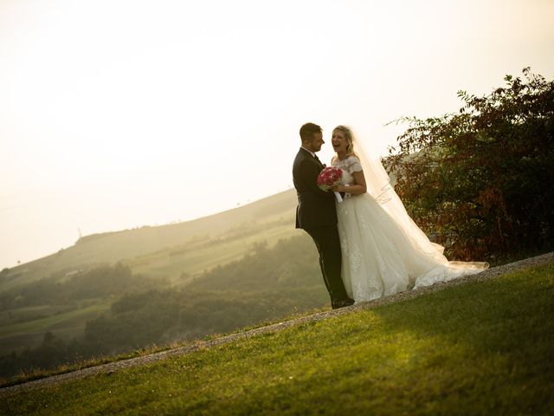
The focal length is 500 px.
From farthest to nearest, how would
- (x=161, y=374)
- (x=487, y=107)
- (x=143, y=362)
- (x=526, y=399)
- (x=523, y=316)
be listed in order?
(x=487, y=107) → (x=143, y=362) → (x=161, y=374) → (x=523, y=316) → (x=526, y=399)

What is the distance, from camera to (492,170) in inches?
422

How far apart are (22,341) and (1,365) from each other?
1406cm

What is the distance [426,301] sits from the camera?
7184mm

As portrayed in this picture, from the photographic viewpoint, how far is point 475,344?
16.1 ft

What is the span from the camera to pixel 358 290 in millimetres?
9227

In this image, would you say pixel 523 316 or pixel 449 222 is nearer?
pixel 523 316

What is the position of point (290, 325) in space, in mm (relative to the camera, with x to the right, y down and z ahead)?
(232, 2032, 8727)

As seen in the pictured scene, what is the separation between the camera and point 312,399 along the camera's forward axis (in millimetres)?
4566

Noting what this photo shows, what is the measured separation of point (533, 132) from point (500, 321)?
6.74 metres

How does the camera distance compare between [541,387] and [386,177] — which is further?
[386,177]

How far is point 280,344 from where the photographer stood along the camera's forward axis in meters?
6.98

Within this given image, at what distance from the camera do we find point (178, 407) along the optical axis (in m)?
5.20

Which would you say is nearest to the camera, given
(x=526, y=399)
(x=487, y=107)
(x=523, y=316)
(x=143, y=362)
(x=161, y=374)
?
(x=526, y=399)

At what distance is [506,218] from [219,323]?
59.5 meters

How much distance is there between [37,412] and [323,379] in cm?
416

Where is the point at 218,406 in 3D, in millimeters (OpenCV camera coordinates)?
(-571, 1943, 4926)

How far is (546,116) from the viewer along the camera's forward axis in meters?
10.7

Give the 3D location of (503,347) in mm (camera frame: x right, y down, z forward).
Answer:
(2126, 1313, 4730)

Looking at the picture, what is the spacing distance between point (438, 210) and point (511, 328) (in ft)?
22.4

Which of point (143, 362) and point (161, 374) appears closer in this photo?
point (161, 374)

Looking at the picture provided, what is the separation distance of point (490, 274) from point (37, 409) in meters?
7.09

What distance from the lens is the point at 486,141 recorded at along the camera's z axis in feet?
36.4
